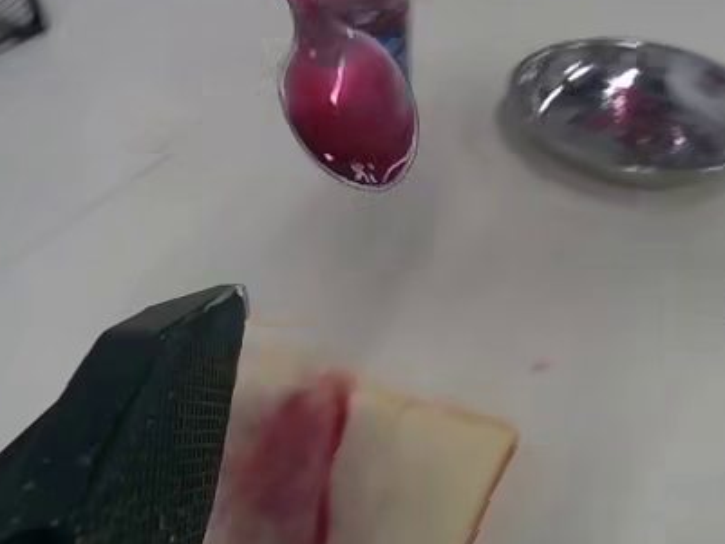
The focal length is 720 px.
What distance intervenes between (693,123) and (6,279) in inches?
13.61

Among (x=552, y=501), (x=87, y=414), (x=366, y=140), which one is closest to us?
(x=87, y=414)

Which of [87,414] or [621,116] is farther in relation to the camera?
[621,116]

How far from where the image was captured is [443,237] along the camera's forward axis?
1.052 ft

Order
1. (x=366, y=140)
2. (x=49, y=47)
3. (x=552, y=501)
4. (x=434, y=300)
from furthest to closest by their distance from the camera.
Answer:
1. (x=49, y=47)
2. (x=434, y=300)
3. (x=552, y=501)
4. (x=366, y=140)

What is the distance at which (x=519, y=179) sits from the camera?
352 millimetres

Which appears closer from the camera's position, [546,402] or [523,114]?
[546,402]

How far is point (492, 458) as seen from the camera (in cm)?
22.3

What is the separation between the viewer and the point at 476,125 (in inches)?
15.32

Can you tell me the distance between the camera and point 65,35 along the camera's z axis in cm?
48.5

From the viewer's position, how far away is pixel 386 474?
22.2 centimetres

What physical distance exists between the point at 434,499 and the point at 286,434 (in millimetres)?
52

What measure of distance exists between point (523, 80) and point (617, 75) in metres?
0.064

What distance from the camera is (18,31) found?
0.480 metres

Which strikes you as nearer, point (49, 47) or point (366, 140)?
point (366, 140)

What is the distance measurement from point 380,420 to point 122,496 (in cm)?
17.5

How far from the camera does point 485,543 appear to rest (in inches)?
8.63

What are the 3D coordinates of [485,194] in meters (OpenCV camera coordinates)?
(0.060, -0.038, 0.344)

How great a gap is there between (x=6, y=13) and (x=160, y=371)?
521 millimetres

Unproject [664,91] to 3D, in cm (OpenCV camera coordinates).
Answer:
(17.3, -10.4, 39.2)

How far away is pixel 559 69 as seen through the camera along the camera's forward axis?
0.400 meters

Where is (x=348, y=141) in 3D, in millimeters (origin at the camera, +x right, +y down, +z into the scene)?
(-3, -31, 172)

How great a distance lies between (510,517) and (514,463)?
1.9 centimetres
